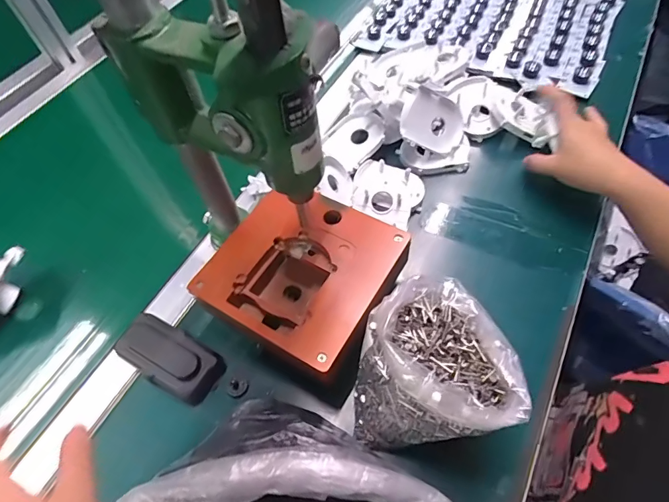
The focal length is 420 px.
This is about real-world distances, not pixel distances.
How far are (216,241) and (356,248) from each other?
0.506 feet

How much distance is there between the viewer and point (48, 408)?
0.397 metres

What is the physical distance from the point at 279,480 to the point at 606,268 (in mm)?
775

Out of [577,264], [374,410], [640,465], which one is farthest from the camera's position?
[577,264]

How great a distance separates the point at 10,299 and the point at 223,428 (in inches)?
11.29

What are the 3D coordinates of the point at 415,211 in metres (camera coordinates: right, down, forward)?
(0.094, -0.046, 0.483)

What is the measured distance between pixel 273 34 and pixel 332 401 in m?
0.296

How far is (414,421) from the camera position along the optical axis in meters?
0.302

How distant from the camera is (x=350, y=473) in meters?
0.300

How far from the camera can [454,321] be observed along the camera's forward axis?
327 mm

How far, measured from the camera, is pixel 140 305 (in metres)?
1.145

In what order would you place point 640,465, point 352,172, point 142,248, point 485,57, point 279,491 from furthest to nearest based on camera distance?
point 142,248 → point 485,57 → point 352,172 → point 279,491 → point 640,465

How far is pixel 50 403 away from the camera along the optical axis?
0.400 metres

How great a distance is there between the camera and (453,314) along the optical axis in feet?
1.079

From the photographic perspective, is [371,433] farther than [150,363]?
No

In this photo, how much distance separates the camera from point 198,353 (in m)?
0.391

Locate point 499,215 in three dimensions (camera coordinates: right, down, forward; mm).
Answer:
(187, -40, 473)

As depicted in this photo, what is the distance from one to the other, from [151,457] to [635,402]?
39.2cm

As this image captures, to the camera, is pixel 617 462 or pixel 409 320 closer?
pixel 617 462

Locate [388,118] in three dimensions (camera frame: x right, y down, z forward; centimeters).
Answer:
(6.5, -16.1, 50.6)

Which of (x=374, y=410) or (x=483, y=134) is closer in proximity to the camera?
(x=374, y=410)

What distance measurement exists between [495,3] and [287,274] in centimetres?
57.1

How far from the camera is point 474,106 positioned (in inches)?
21.00
